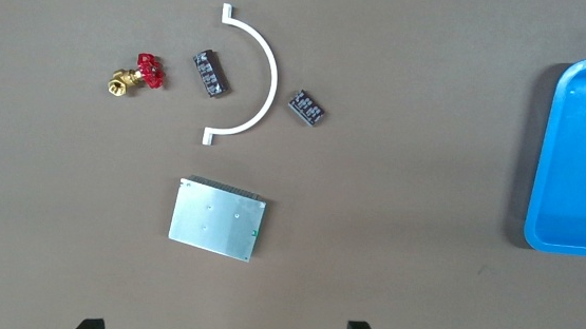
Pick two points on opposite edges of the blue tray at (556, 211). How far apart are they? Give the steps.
Actual size ~ 22.0 cm
Edge pixels: (555, 94), (555, 252)
Apparent size = 252 - 94 = 158 px
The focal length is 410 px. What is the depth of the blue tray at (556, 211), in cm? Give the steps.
Depth = focal length * actual size / apparent size = 410 * 22.0 / 158 = 57.1 cm
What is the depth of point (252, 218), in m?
0.60
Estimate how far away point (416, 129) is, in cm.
58.8
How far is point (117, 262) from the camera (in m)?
0.69
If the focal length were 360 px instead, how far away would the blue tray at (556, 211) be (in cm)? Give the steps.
Depth = focal length * actual size / apparent size = 360 * 22.0 / 158 = 50.1 cm
